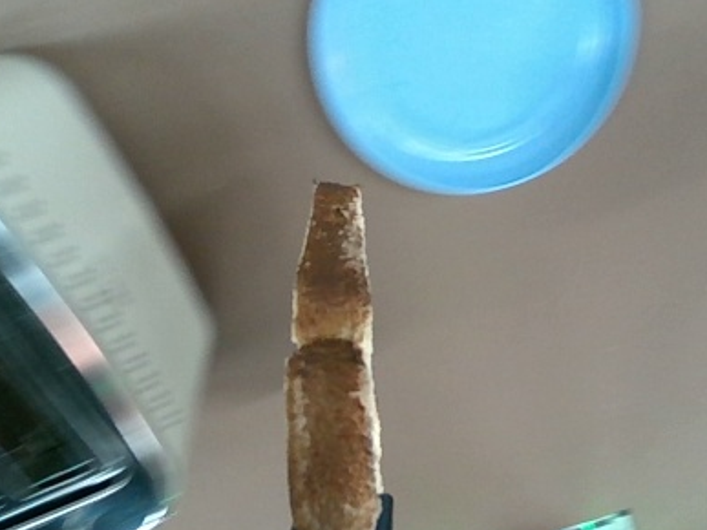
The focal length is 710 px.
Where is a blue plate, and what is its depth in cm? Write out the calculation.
Position in the image: (472, 21)
Edge pixels: (309, 25), (636, 25)
Size in the image = 636 - 309 = 327 px
Real size ~ 20.5 cm
Distance from the camera = focal length * real size / size in the image = 710 * 20.5 / 327 = 44.5 cm
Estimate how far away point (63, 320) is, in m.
0.32
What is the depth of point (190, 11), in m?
0.43
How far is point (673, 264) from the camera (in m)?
0.55
